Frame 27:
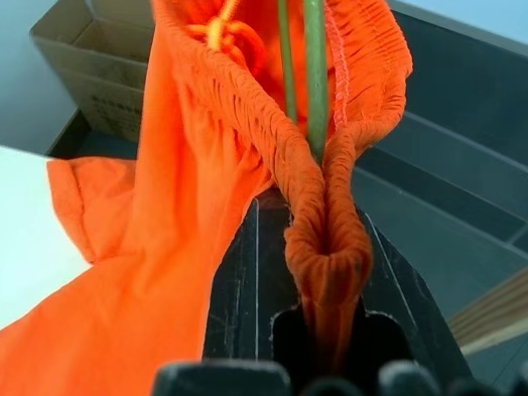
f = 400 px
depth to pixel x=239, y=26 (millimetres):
115
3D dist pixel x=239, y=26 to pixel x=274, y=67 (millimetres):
20
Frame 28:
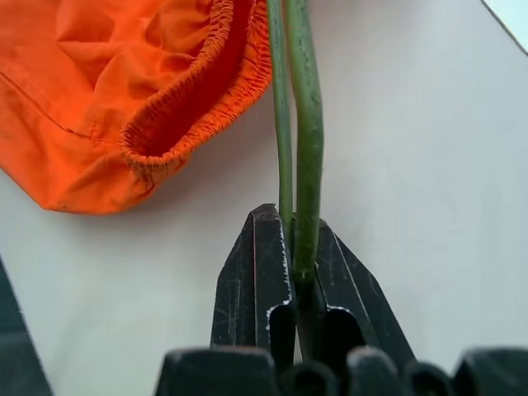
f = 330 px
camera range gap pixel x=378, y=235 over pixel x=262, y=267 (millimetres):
88
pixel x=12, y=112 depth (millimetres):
165
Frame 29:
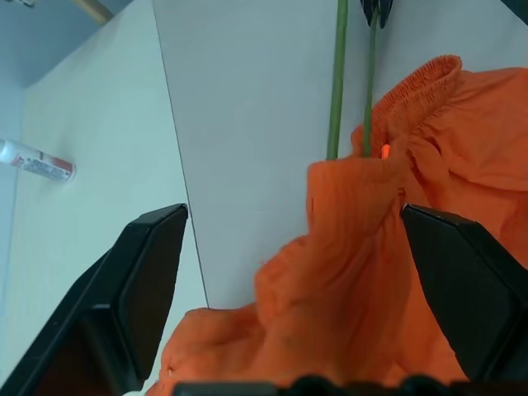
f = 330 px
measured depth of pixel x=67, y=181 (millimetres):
540
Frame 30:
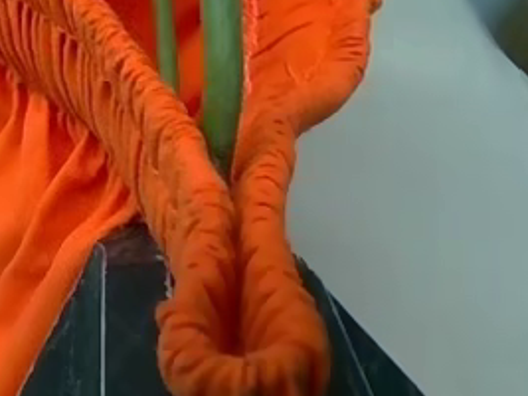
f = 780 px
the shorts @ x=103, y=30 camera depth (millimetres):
84
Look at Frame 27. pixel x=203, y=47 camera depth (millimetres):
98
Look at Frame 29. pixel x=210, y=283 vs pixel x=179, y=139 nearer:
pixel x=210, y=283
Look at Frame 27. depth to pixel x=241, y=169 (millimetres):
106
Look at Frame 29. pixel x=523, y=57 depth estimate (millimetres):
265
